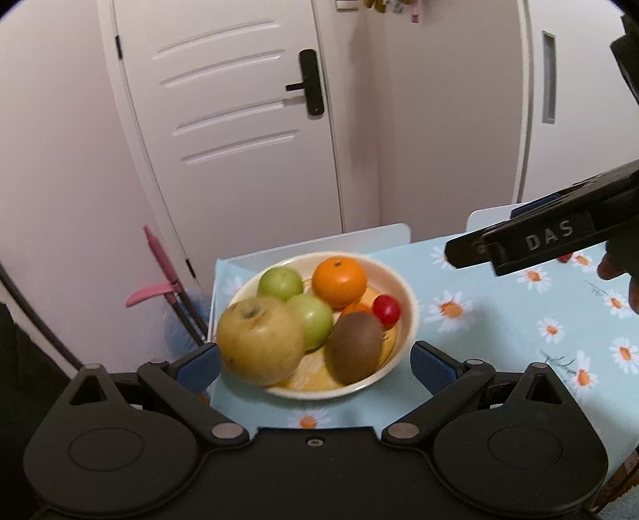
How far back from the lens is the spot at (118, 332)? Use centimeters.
Approximately 76.7 cm.
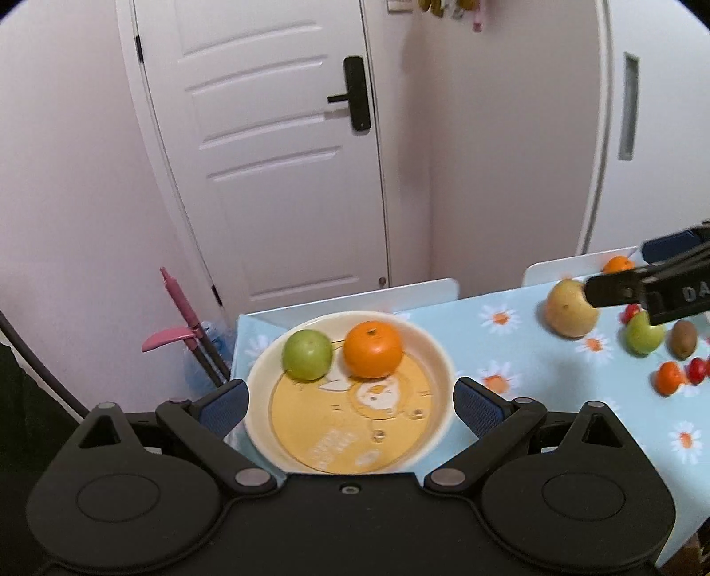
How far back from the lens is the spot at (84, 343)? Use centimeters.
Approximately 58.3 cm.
